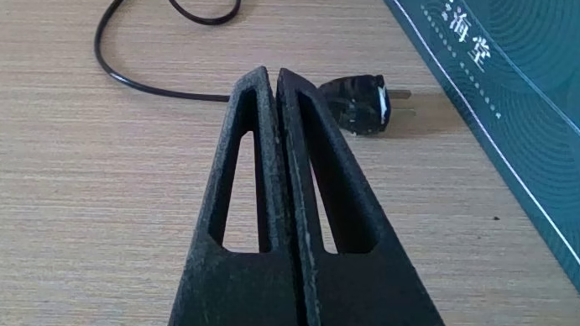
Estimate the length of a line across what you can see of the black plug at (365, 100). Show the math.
Physical size ≈ 3.0 cm
Edge pixels: (363, 75), (369, 134)
Size in the image = √((369 − 363)² + (134 − 75)²) = 59 px
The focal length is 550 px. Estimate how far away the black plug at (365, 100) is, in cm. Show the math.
Depth = focal length × physical size / size in the image = 550 × 3.0 / 59 = 28.0 cm
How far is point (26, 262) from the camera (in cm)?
22.9
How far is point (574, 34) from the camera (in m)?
0.206
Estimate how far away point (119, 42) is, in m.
0.325
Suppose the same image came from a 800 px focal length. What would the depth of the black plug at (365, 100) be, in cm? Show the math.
Depth = focal length × physical size / size in the image = 800 × 3.0 / 59 = 40.7 cm
